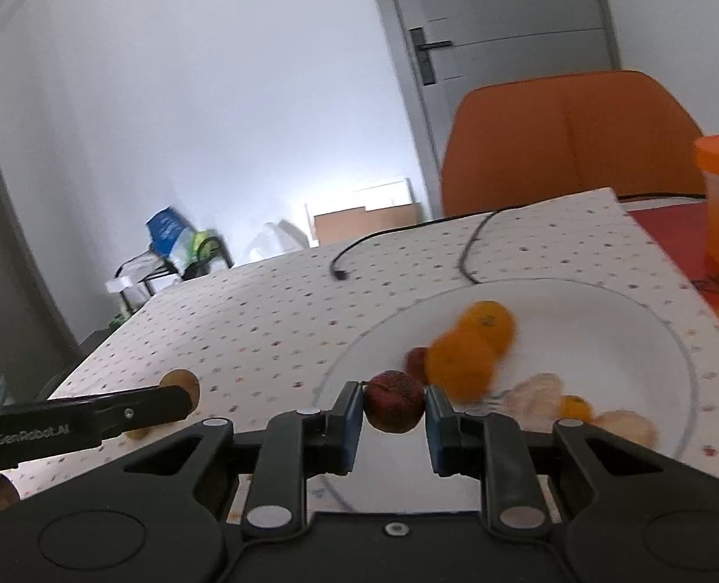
Distance from camera to the point at column 411, row 138: does it exceed 200 cm? Write 1 for yes and 0 for no.
0
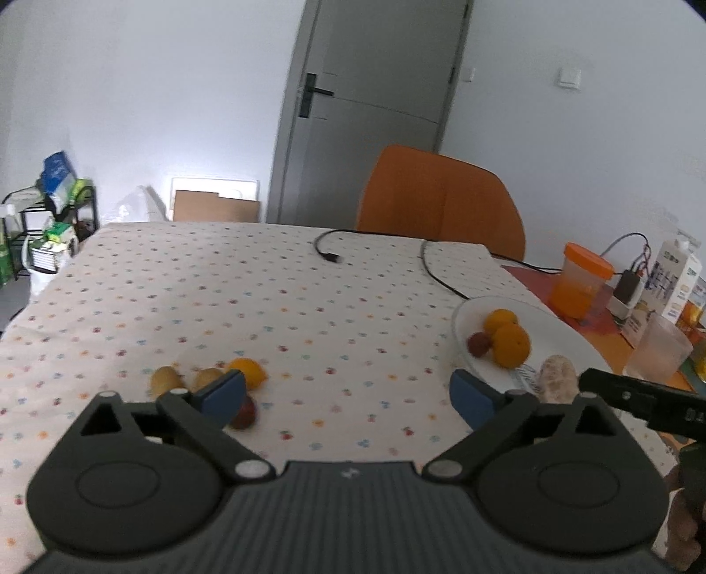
Distance from camera to the point at column 292, row 258: does it exceed 20 cm? Write 1 for yes and 0 for no.
1
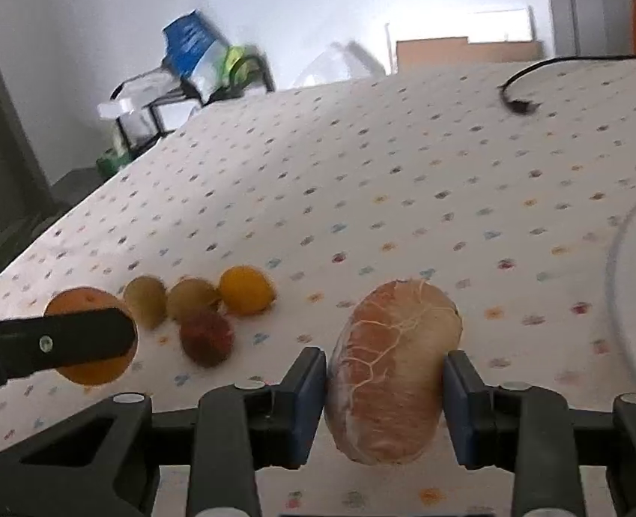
Distance from camera to the point at column 449, row 172: does it exceed 40 cm? Write 1 for yes and 0 for no.
0
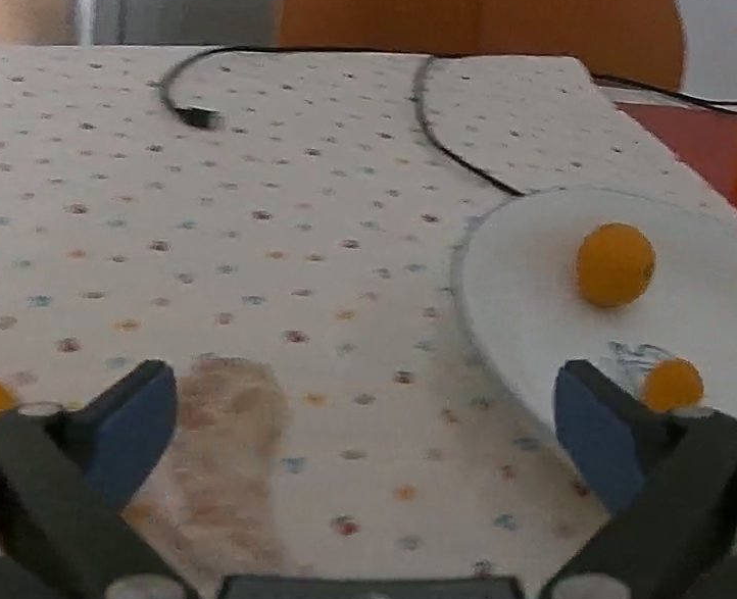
Distance from camera to the point at column 639, row 275: does it exceed 20 cm? Write 1 for yes and 0 for no.
1
